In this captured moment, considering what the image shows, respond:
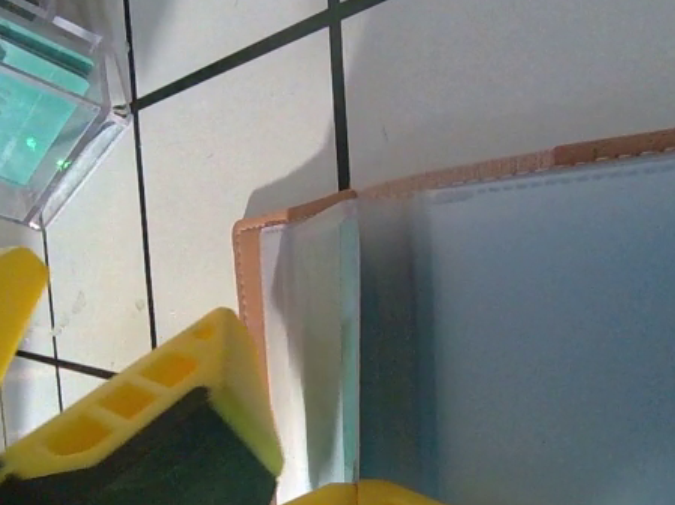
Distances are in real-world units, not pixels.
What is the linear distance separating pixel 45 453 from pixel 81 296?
0.163 m

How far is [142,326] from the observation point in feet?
0.716

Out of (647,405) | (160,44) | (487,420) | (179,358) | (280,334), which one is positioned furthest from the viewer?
(160,44)

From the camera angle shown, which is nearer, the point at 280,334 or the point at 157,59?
the point at 280,334

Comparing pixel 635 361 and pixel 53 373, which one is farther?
pixel 53 373

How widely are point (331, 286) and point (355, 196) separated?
0.071 feet

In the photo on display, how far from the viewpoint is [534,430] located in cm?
10.1

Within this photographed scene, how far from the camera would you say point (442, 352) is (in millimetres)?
115

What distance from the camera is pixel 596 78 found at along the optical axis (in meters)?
0.100

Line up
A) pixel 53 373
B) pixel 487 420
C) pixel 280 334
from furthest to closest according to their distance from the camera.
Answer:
pixel 53 373 → pixel 280 334 → pixel 487 420

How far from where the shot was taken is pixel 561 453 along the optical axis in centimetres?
9.8

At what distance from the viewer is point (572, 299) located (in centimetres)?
9.5

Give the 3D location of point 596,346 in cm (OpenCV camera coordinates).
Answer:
(4.1, 1.5, 9.3)

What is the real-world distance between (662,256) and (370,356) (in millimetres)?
64

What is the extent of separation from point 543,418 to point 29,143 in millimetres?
221

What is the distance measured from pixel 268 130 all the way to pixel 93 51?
0.317 feet

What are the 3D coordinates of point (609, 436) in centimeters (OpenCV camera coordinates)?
(4.3, 2.9, 9.2)

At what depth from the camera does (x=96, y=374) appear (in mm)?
249

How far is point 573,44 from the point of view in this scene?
0.102 metres

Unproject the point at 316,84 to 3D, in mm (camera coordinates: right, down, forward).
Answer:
(-5, -40, 147)

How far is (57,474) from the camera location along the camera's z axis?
99 millimetres

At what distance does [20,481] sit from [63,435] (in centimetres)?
1.2

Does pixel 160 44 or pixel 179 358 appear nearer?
pixel 179 358
